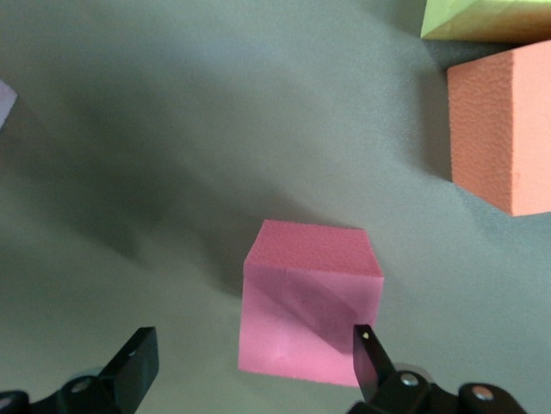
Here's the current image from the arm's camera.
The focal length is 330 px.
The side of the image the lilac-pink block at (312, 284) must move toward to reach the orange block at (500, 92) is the right.
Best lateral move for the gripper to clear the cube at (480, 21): left.
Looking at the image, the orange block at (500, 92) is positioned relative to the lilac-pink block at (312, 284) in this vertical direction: up.
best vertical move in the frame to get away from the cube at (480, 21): down
